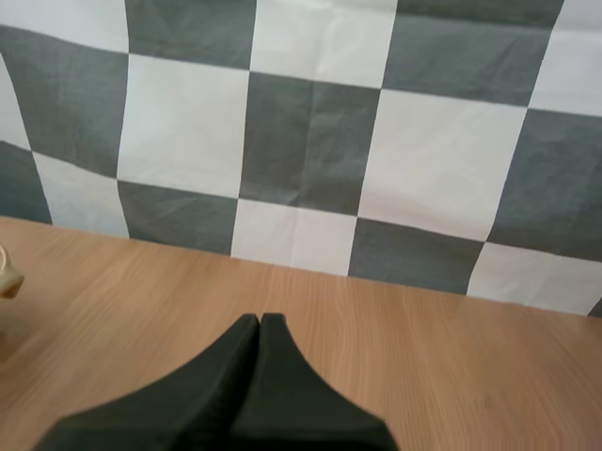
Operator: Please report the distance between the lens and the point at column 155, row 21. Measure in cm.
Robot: Its depth is about 42.7 cm.
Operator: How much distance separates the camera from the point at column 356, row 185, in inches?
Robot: Around 17.8 in.
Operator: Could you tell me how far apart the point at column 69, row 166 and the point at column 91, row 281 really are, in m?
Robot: approx 0.195 m
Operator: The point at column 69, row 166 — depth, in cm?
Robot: It's about 49.9 cm away.
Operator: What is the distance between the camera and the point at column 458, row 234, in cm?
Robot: Somewhere near 44.7 cm.
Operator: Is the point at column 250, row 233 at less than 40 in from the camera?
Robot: yes
